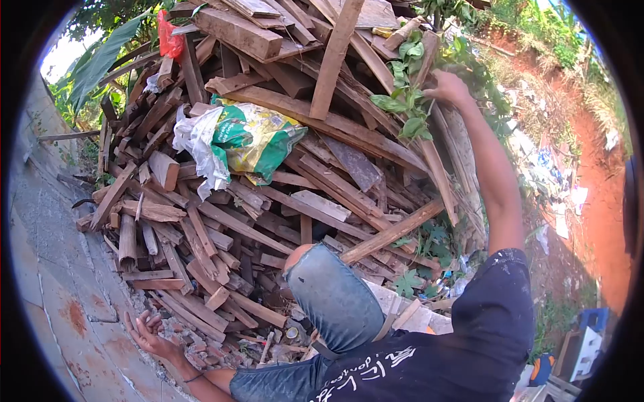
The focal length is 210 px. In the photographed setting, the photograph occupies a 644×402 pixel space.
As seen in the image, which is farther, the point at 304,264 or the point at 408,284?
the point at 408,284

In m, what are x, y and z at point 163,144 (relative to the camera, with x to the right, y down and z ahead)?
(-0.839, -0.321, 0.787)

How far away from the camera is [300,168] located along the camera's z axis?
835 mm

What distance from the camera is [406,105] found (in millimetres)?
507

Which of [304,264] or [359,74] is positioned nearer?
[304,264]

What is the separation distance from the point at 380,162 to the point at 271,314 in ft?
2.949

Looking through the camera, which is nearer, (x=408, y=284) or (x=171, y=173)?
(x=171, y=173)

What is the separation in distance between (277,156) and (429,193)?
101.2 cm

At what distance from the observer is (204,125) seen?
56.9cm

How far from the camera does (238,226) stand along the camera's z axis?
33.78 inches

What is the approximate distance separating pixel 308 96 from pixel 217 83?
1.176 feet

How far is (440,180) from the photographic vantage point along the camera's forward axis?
640 millimetres

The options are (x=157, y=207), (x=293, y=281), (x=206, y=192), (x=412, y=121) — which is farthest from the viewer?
(x=157, y=207)

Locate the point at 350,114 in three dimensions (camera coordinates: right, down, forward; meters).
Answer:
(0.106, -0.393, 0.809)

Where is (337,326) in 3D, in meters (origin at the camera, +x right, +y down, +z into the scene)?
(0.023, 0.234, 0.352)

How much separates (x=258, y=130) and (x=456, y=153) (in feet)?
2.919

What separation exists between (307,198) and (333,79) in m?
0.502

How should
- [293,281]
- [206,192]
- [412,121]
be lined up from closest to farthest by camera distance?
[293,281]
[412,121]
[206,192]

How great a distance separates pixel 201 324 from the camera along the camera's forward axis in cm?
72.1

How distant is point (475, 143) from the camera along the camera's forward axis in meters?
0.298

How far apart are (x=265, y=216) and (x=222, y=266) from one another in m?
0.442

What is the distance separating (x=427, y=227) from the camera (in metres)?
0.978

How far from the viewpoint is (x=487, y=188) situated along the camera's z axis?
0.913 feet
